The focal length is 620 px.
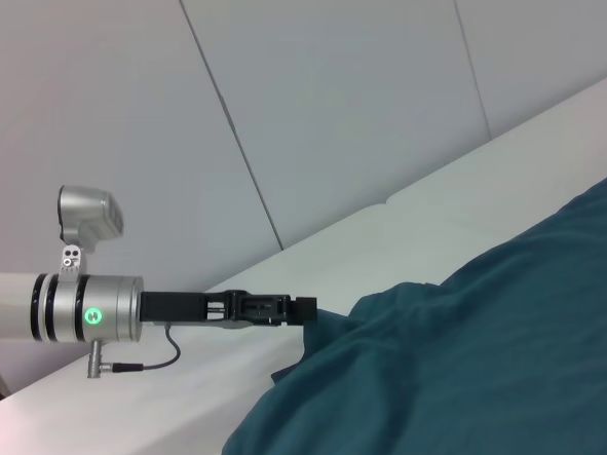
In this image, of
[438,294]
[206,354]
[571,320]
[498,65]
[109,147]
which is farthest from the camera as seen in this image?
[498,65]

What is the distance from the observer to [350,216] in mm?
895

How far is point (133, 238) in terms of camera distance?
81.7cm

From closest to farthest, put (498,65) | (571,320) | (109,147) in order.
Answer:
1. (571,320)
2. (109,147)
3. (498,65)

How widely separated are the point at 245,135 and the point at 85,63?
0.217 metres

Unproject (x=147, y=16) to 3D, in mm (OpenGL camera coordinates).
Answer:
(-190, 256, -761)

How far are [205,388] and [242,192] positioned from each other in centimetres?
32.2

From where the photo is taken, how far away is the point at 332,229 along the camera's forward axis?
34.43 inches

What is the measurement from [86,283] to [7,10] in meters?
0.383

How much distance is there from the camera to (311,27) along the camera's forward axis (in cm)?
83.9

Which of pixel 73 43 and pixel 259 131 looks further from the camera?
pixel 259 131

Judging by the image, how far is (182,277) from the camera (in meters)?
0.853

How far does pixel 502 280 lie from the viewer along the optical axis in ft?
1.880

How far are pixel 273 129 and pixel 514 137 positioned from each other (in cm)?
36.5

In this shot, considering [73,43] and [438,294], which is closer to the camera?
[438,294]

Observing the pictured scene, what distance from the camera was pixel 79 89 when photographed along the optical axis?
75.1 cm

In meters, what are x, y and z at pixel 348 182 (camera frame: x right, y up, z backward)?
(0.067, 0.067, -0.916)

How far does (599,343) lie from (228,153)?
53.2 centimetres

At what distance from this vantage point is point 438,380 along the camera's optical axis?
0.477m

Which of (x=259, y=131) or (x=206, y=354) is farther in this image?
(x=259, y=131)

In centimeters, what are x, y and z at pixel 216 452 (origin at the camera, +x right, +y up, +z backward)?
(-7.2, -18.6, -52.0)

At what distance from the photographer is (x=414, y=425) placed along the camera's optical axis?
44.3 centimetres

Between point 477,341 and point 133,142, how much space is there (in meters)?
0.497
